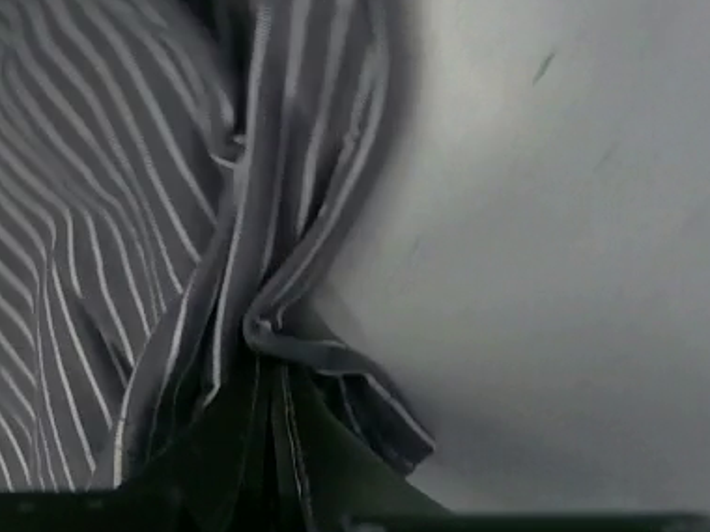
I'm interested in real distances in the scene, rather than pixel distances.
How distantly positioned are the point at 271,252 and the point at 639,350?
6.2 centimetres

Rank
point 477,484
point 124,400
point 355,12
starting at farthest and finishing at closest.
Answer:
point 124,400 > point 477,484 > point 355,12

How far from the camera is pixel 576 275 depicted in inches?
4.64

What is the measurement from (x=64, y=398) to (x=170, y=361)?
46mm

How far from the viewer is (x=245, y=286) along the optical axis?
13.4 cm

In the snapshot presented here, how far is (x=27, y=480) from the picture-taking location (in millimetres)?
201

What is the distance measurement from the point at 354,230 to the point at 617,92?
0.162 ft

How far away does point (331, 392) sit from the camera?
14.1 cm

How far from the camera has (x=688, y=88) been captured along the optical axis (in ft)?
0.331

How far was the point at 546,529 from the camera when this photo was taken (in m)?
0.035

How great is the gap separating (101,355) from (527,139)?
0.107m

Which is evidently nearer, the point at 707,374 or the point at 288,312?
the point at 707,374

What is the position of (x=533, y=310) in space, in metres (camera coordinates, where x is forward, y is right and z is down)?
(0.123, 0.029, 0.007)

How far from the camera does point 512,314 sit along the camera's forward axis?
12.5cm

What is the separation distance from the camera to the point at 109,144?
141 mm

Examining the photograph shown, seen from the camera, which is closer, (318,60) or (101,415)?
(318,60)

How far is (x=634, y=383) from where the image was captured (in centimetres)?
12.1

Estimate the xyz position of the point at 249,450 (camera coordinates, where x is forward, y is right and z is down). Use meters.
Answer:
(0.092, -0.013, 0.023)

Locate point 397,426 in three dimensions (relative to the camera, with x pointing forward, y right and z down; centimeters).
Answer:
(14.3, 0.8, 3.0)

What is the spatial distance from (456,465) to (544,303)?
39 millimetres

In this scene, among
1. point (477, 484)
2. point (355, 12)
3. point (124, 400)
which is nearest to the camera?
point (355, 12)

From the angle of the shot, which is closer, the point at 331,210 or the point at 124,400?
the point at 331,210

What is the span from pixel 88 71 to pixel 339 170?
5.5cm
